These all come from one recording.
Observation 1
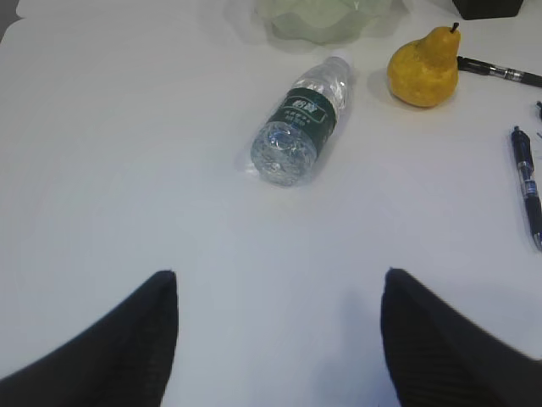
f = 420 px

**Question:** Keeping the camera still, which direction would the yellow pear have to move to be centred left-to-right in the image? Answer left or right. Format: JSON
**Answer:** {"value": "left"}

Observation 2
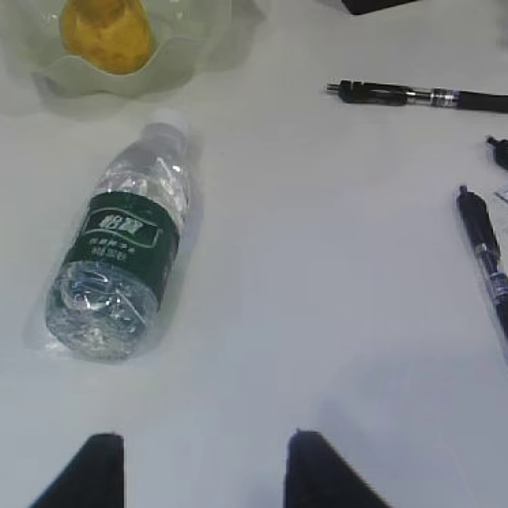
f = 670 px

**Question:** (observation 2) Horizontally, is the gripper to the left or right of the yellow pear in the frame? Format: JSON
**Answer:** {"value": "right"}

